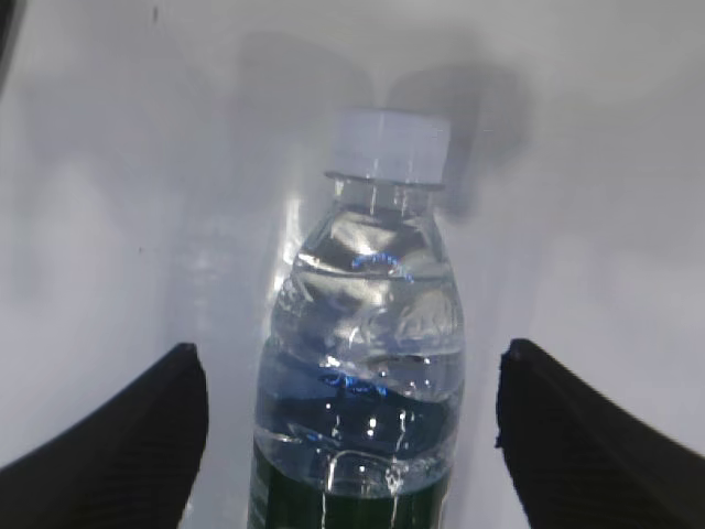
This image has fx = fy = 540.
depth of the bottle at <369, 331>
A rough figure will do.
Maybe 14 cm.
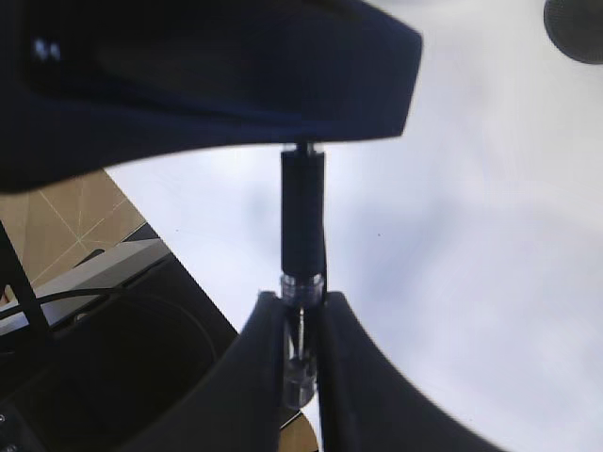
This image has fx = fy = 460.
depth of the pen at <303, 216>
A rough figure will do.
Maybe 10 cm.
